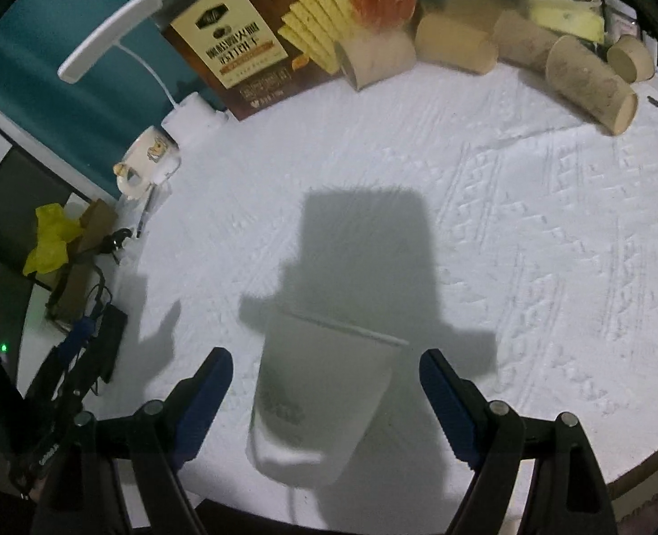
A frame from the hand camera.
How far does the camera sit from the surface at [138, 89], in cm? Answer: 38.2
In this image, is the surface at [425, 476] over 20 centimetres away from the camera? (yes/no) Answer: no
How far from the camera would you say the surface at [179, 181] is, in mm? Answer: 388
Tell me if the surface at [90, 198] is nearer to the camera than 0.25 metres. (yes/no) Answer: no
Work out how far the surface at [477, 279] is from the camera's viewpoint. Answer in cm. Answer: 15.0
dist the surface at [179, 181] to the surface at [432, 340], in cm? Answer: 42.8
